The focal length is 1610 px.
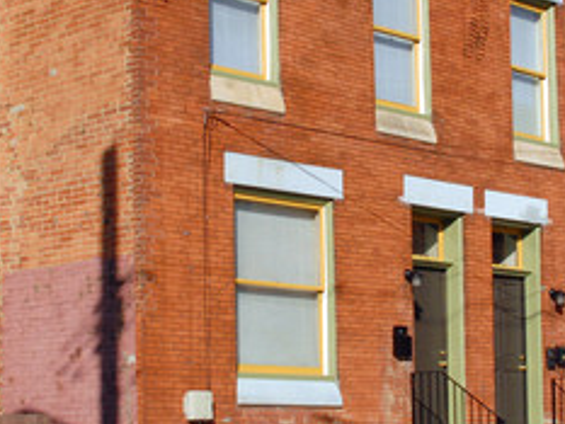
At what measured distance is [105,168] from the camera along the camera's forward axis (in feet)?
57.6

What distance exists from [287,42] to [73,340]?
168 inches

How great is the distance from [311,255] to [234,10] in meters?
3.02

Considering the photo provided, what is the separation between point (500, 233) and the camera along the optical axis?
22.2m

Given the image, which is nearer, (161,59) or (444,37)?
(161,59)

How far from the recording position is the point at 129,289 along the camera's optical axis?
17.1 meters

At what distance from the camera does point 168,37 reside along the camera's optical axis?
17586 mm

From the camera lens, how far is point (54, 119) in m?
18.3

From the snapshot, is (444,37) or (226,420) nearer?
(226,420)

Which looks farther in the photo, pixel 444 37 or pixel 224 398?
pixel 444 37

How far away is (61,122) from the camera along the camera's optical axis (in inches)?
718

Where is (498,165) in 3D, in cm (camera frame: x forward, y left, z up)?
(2150, -290, 62)

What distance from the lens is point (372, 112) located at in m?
19.8

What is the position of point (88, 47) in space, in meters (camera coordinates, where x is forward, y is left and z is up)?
(17.92, 2.15, 1.84)

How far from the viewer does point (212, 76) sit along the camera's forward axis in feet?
59.3

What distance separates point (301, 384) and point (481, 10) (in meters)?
6.05

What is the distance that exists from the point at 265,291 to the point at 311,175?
4.85ft

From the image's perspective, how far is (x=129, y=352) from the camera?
669 inches

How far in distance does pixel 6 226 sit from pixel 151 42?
3.09 meters

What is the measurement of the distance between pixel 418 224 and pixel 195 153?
424cm

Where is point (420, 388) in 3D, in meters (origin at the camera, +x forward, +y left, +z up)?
(20.41, -1.75, -2.24)
